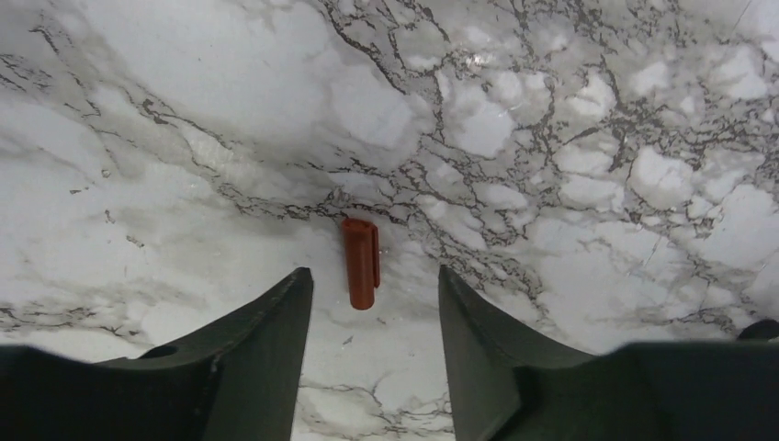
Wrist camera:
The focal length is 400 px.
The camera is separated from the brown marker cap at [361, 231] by 6 inches.
